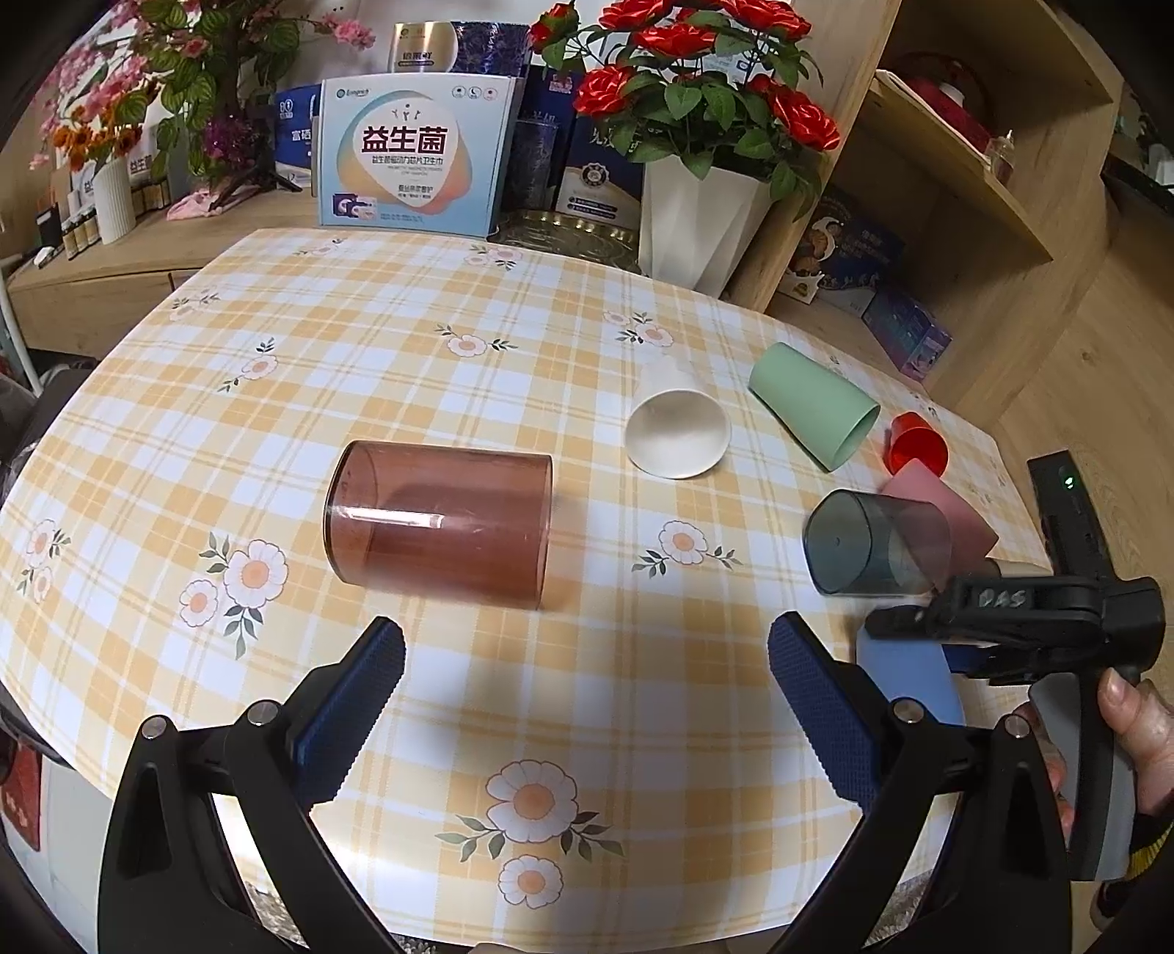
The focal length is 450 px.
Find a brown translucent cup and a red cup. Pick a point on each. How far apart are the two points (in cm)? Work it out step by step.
Brown translucent cup: at (417, 518), depth ≈ 16.5 cm
Red cup: at (910, 439), depth ≈ 35.6 cm
Offset in the image plane ≈ 38.8 cm
Depth offset = 35.6 - 16.5 = 19.1 cm
Distance = √(offset in the image plane² + depth offset²) = √(38.8² + 19.1²) = 43.2 cm
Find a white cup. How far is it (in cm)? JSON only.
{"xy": [679, 428], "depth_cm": 26.9}
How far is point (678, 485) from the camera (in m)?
0.290
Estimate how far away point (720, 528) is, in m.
0.274
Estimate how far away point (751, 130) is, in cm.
30.9
